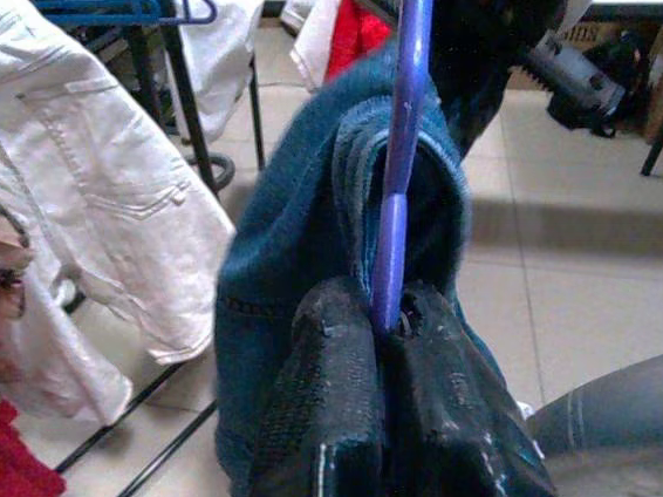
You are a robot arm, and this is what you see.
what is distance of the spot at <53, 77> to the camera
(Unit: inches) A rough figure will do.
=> 18 inches.
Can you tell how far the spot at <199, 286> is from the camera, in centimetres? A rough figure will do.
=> It's roughly 63 centimetres from the lens.
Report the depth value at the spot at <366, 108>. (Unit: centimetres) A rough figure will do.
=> The spot at <366, 108> sits about 10 centimetres away.
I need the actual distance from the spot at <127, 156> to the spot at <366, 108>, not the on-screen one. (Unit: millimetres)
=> Just about 494 millimetres.
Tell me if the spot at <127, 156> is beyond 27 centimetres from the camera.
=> Yes.
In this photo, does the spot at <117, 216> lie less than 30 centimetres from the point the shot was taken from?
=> No.
